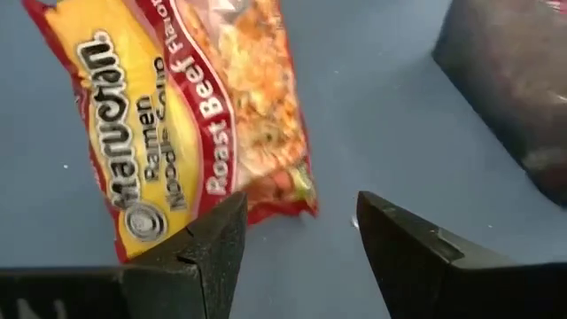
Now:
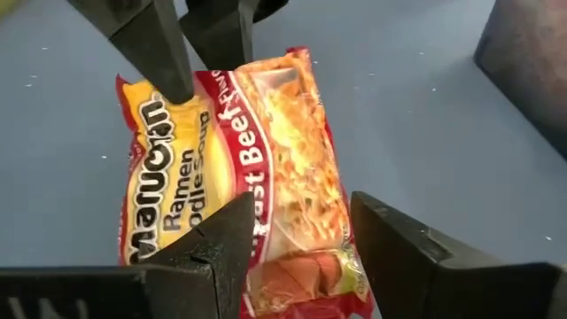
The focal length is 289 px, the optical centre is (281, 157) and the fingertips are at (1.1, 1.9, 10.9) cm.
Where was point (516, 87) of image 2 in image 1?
[471, 85]
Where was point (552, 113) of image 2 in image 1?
[502, 112]
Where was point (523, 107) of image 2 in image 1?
[477, 106]
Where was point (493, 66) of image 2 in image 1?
[450, 64]
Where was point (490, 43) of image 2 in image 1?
[447, 41]
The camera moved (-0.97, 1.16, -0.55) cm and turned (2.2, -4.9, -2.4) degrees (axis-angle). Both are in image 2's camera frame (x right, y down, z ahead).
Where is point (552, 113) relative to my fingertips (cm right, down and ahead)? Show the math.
In image 1: (502, 112)
Lens distortion: small
With the camera's turn undone = (502, 112) rotated by (-2.2, 4.9, 2.4) degrees = (544, 131)
Parallax in y = 131 - 113 = 18 px
Pixels from centre = 131 - 157 = -26 px
Depth = (focal length * move down - pixels from centre * move ahead) / parallax = (289 * 1.16 - (-26) * (-0.55)) / 18 = (335.24 - 14.3) / 18 = 320.94 / 18 = 17.8 cm
Right of the camera ~ 16.9 cm
Down from the camera ~ -2.7 cm
From the fingertips = (right, down, depth) - fingertips = (16.9, -2.7, 17.8) - (1.1, 1.9, 10.9) = (15.8, -4.6, 6.9) cm
Between the fingers? no
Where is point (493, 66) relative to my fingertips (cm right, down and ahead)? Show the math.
In image 1: (450, 64)
Lens distortion: small
With the camera's turn undone = (450, 64) rotated by (-2.2, 4.9, 2.4) degrees = (487, 79)
Parallax in y = 79 - 66 = 13 px
Pixels from centre = 79 - 157 = -78 px
Depth = (focal length * move down - pixels from centre * move ahead) / parallax = (289 * 1.16 - (-78) * (-0.55)) / 13 = (335.24 - 42.9) / 13 = 292.34 / 13 = 22.5 cm
Right of the camera ~ 16.7 cm
Down from the camera ~ -7.1 cm
From the fingertips = (right, down, depth) - fingertips = (16.7, -7.1, 22.5) - (1.1, 1.9, 10.9) = (15.6, -9.0, 11.6) cm
Between the fingers? no
